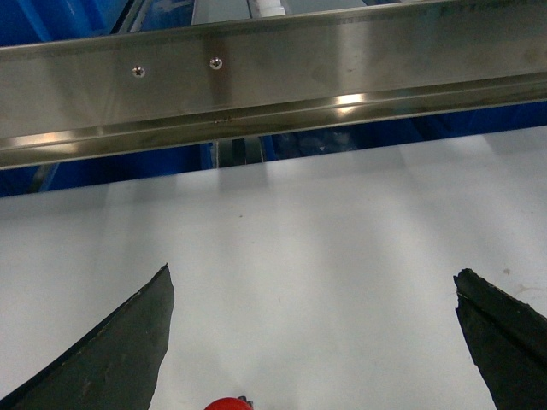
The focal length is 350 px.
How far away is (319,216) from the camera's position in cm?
36.1

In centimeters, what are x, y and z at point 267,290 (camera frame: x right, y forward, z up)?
(-1.1, 31.6, -7.1)

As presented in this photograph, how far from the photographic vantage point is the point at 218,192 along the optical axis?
1.255 feet

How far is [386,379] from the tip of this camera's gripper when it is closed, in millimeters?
216

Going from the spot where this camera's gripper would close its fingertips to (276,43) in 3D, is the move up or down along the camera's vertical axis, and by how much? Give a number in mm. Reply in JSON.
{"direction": "up", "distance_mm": 148}

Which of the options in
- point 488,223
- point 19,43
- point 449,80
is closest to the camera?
point 19,43

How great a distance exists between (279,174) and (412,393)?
0.810ft

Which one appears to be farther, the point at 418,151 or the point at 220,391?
the point at 418,151

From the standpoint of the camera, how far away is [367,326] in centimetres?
29.5

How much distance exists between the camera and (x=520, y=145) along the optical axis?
16.08 inches

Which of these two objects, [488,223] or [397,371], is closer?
[397,371]

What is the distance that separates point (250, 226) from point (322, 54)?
17.6 centimetres

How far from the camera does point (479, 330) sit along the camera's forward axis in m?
0.089

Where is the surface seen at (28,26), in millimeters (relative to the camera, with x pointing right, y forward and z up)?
(-168, 230, 125)

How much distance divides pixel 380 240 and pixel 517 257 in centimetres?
13.0

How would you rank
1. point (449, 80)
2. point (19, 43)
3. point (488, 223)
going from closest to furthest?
point (19, 43) < point (449, 80) < point (488, 223)

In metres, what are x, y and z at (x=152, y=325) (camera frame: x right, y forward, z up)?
(-0.032, 0.086, -0.028)

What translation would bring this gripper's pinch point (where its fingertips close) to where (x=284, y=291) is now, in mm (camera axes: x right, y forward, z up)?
(-5, 215, -49)

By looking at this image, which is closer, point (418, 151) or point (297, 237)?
point (297, 237)

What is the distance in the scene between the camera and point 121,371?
0.241 ft

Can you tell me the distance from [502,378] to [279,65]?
0.804 ft

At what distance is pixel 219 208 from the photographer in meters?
0.369

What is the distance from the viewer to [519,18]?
262 mm

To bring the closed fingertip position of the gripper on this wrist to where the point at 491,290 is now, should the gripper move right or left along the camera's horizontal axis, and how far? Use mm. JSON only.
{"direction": "right", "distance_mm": 45}

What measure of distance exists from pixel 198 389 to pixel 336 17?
299 mm

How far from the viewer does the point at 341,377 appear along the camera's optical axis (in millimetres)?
273

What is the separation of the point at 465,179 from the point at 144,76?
0.339 meters
